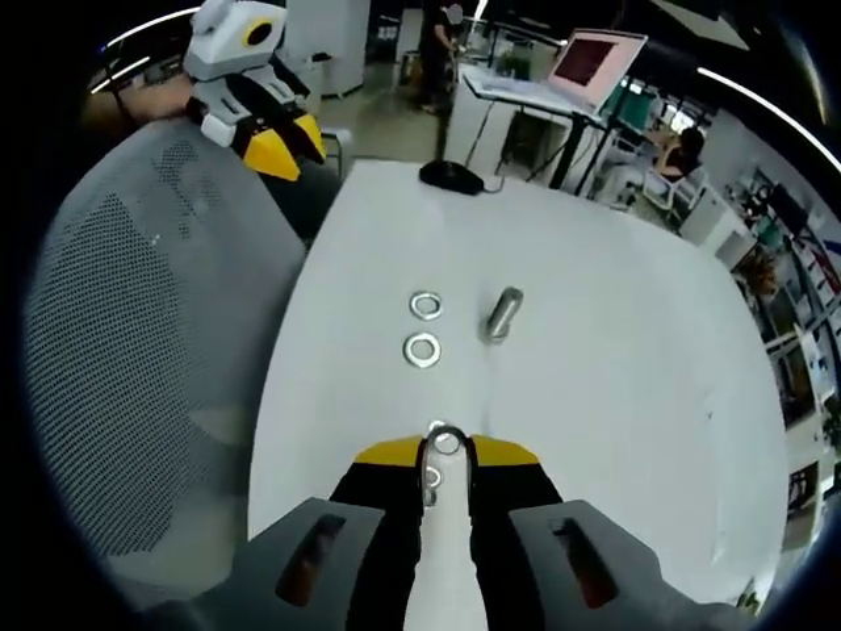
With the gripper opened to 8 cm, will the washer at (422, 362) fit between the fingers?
yes
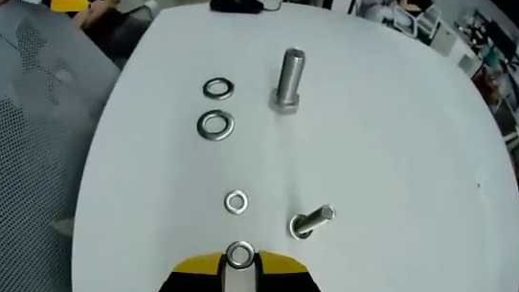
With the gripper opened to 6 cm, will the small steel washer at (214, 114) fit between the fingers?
yes
